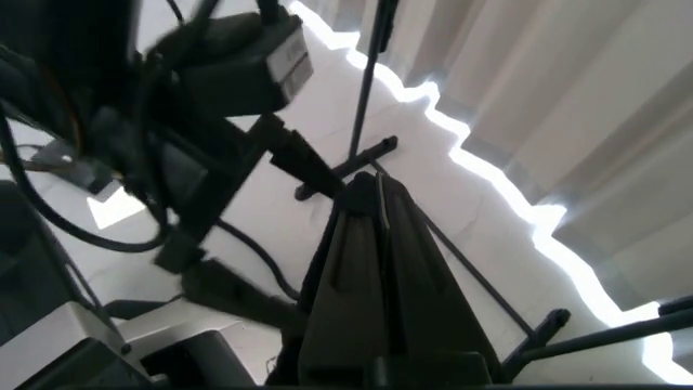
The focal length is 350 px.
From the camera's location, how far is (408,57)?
133.3 cm

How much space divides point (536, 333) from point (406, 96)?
0.87 m

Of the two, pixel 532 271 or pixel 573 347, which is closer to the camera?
pixel 573 347

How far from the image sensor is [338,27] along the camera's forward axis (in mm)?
1460

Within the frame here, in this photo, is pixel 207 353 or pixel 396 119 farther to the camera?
pixel 396 119

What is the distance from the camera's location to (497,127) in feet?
3.90

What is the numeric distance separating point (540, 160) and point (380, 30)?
0.73 metres

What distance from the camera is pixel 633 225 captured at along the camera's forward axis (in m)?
0.96

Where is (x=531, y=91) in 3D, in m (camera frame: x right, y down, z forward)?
(0.568, -0.310, 1.043)

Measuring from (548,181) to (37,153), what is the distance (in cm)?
155.6

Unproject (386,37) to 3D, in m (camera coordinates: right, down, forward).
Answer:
(0.096, -0.344, 0.764)

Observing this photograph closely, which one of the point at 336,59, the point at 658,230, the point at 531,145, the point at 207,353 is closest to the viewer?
the point at 207,353

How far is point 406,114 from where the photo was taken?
4.143ft

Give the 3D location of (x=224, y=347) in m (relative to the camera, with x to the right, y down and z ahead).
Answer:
(-0.204, 0.266, 0.608)

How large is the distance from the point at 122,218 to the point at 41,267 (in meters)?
0.61

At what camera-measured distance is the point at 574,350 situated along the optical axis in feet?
2.21

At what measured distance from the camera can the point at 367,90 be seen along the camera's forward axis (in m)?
0.86

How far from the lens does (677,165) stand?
815 mm

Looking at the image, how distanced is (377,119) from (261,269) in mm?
652

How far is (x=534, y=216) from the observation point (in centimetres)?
108.7

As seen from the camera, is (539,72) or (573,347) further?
(539,72)

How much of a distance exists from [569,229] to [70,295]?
1210mm

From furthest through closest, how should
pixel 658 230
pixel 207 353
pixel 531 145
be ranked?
pixel 531 145 → pixel 658 230 → pixel 207 353
